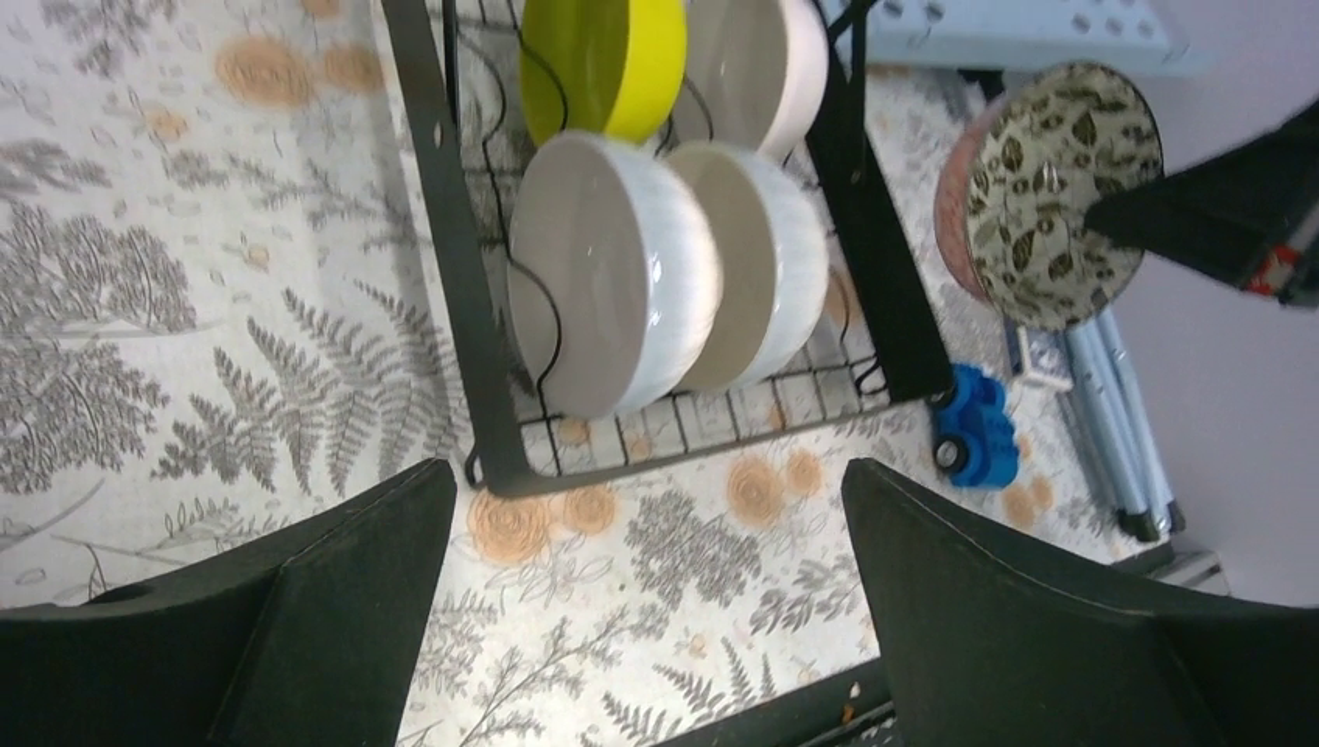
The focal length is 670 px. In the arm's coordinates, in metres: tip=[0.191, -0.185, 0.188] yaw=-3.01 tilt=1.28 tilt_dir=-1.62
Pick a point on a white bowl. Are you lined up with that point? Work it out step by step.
White bowl: at (612, 229)
Going straight down, the gripper lands at: (445, 546)
Gap right in the image ≈ 0.020 m
Gap up in the image ≈ 0.106 m
Image right, in the arm's axes = (cos(yaw), sin(yaw)) = (cos(-3.01), sin(-3.01)) = (-0.991, -0.131)
Image up, in the arm's axes = (-sin(yaw), cos(yaw)) = (0.131, -0.991)
Move = gap right × image right + gap up × image up = 0.020 × (-0.991, -0.131) + 0.106 × (0.131, -0.991) = (-0.006, -0.108) m
Goal = tip + move = (0.191, -0.185) + (-0.006, -0.108) = (0.185, -0.293) m
Distance to move = √((-0.006)² + (-0.108)²) = 0.108 m
Lined up (within 0.02 m)? 0.108 ≥ 0.02, so no
